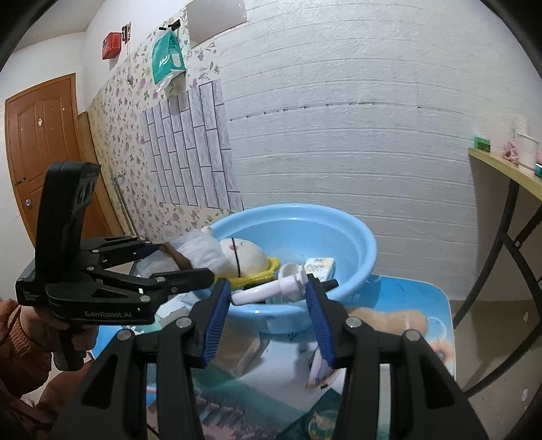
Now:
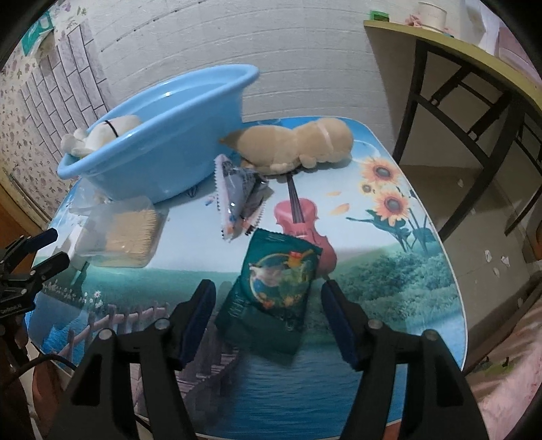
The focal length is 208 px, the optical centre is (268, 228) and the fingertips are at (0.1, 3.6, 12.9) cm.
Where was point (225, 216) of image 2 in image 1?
[312, 376]
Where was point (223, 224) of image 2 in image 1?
[309, 381]
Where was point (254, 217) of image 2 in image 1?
[331, 378]
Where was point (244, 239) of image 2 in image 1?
[318, 391]
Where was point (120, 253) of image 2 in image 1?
[224, 362]
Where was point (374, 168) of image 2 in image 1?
[435, 351]
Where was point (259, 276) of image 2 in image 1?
[317, 421]
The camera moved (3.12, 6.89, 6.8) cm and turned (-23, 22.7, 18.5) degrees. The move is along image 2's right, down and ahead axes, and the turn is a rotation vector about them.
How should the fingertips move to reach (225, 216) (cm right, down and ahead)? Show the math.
In image 1: (312, 376)
Lens distortion: too large to triangulate
Estimated depth ≈ 14.6 cm
Right of the camera = (x − centre x) × depth / focal length = (225 − 268) × 14.6 / 208 = -3.0 cm
Down from the camera = (y − centre y) × depth / focal length = (216 − 228) × 14.6 / 208 = -0.8 cm
Offset = (right, down, depth) − fingertips = (-3.0, -0.8, 14.6) − (0.1, 3.6, 12.9) = (-3.1, -4.4, 1.7) cm
Between the fingers? no
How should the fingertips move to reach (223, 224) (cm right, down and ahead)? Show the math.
In image 1: (309, 381)
Lens distortion: too large to triangulate
Estimated depth ≈ 14.6 cm
Right of the camera = (x − centre x) × depth / focal length = (223 − 268) × 14.6 / 208 = -3.2 cm
Down from the camera = (y − centre y) × depth / focal length = (224 − 228) × 14.6 / 208 = -0.3 cm
Offset = (right, down, depth) − fingertips = (-3.2, -0.3, 14.6) − (0.1, 3.6, 12.9) = (-3.3, -3.9, 1.7) cm
Between the fingers? no
